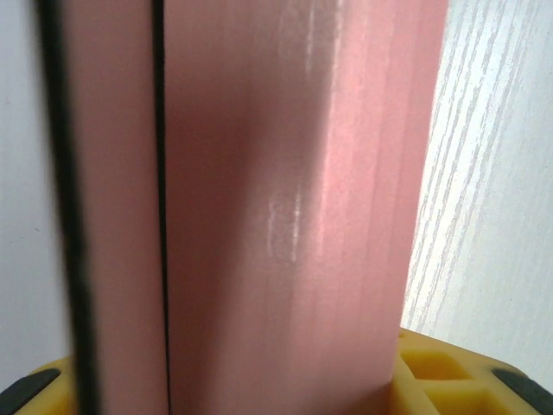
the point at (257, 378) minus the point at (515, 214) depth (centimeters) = -10
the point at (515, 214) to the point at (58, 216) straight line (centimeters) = 21
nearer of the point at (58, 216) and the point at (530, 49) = point at (530, 49)
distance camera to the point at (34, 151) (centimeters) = 16
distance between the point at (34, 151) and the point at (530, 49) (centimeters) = 22
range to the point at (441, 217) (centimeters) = 15
